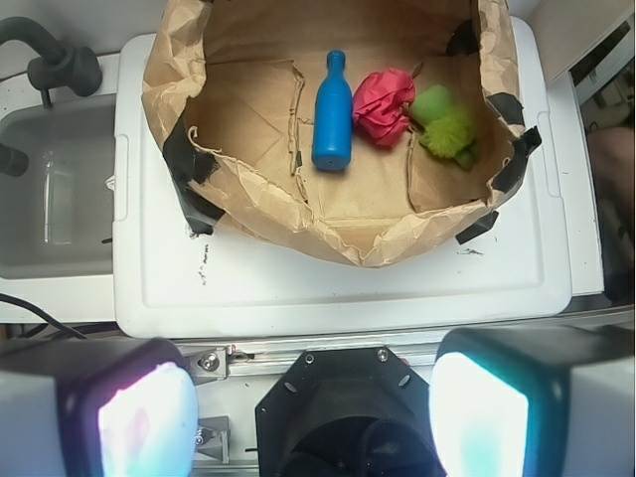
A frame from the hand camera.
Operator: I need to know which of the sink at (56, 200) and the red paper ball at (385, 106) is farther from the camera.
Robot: the sink
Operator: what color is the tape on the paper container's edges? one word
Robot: Black
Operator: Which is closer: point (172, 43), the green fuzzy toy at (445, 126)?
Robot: point (172, 43)
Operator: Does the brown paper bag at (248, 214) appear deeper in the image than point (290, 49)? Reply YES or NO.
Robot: NO
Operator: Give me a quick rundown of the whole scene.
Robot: A brown paper container patched with black tape sits on a white plastic surface, with a few colorful items inside it. There is a grey sink with a faucet on the left. Gripper parts with bright glowing areas show along the bottom.
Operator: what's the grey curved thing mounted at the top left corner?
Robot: A faucet
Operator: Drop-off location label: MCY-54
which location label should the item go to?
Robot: MCY-54
